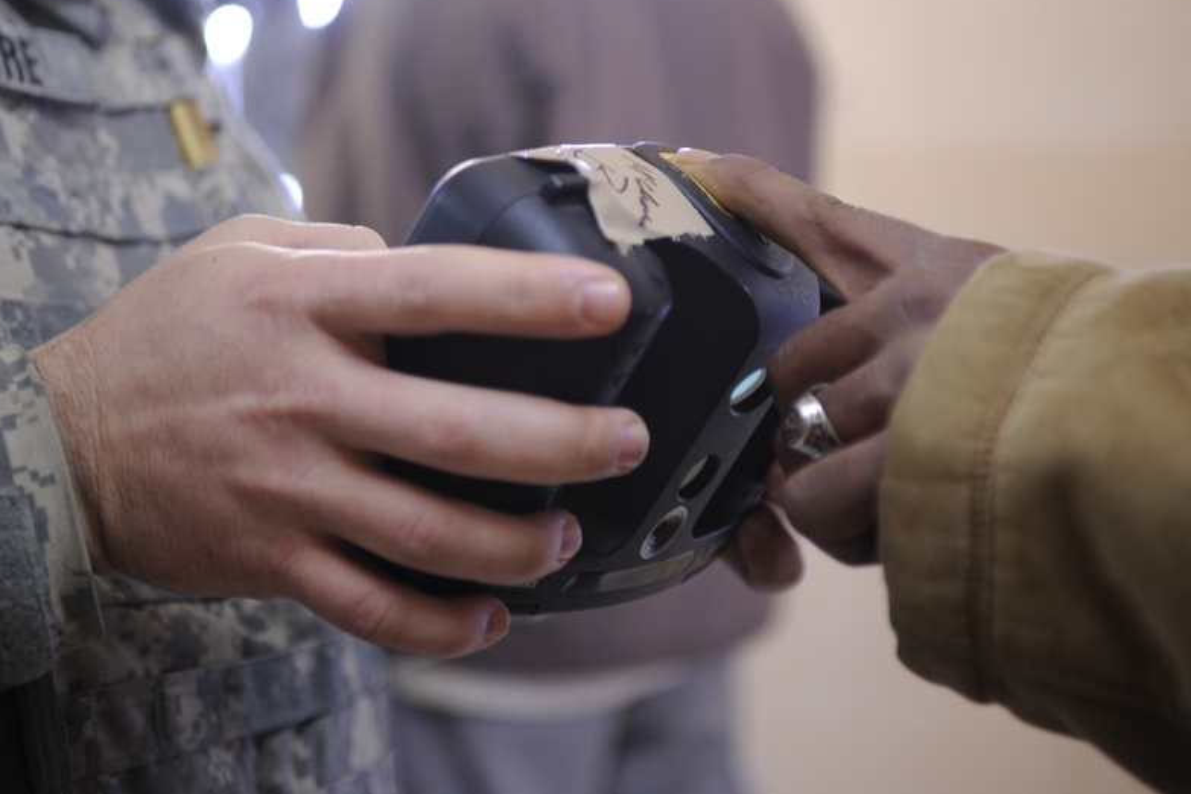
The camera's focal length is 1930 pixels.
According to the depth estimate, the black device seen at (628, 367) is 53 centimetres from the camera.
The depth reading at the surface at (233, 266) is 54 centimetres.
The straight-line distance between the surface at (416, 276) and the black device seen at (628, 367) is 6 centimetres.
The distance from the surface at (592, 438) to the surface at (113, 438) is 14 centimetres.
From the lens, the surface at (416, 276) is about 51 centimetres away.
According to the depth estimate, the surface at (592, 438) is 51 centimetres from the camera.
